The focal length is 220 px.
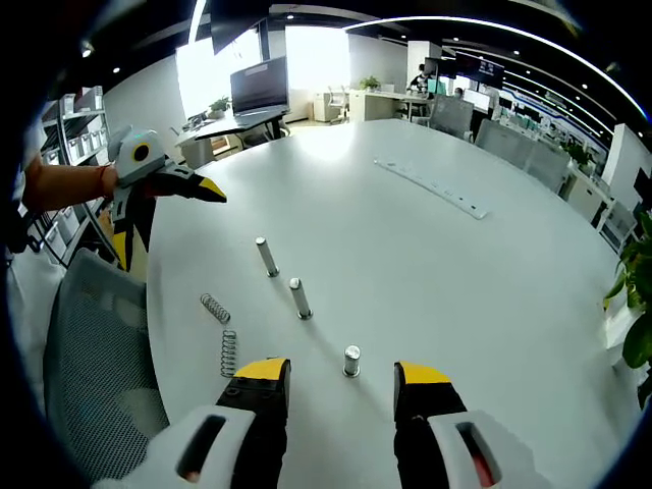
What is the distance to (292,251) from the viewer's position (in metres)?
0.301

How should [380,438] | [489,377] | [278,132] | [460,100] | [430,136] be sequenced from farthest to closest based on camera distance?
1. [460,100]
2. [278,132]
3. [430,136]
4. [489,377]
5. [380,438]

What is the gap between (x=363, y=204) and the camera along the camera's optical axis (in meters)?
0.376

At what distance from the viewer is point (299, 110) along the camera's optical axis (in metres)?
3.659

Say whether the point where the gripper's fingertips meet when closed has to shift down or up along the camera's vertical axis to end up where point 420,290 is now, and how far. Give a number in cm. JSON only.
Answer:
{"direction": "up", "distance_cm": 2.3}

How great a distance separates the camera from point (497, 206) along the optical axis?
14.97 inches

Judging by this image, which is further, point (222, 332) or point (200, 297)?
point (200, 297)

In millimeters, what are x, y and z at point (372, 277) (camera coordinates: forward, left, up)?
(264, -45, -23)

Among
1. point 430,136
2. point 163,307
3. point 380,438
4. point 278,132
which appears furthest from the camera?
point 278,132

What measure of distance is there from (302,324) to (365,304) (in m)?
0.074

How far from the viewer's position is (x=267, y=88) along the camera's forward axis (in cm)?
64.6

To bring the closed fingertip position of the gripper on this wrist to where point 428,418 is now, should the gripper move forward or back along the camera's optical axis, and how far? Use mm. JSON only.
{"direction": "back", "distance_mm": 71}

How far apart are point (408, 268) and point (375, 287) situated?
0.180 feet

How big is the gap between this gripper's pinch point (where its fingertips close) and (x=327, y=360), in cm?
8.2

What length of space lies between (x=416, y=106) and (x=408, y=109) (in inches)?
9.57

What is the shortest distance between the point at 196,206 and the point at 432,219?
50.1 centimetres

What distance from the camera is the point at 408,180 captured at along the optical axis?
1.446 ft

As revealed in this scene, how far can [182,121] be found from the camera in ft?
7.845

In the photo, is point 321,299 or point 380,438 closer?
point 380,438

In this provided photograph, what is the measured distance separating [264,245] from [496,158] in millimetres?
933

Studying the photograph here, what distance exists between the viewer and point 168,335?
8.15 inches

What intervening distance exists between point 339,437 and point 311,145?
72.5 centimetres

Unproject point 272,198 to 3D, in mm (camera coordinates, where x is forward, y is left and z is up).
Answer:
(406, 126, 122)

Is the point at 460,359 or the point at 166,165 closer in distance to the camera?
the point at 460,359

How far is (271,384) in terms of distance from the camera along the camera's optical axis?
0.260 ft

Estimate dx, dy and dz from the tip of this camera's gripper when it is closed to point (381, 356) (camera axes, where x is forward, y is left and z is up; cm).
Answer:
(7.2, -4.1, -3.5)

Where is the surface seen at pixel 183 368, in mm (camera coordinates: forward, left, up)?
(181, 176, -126)
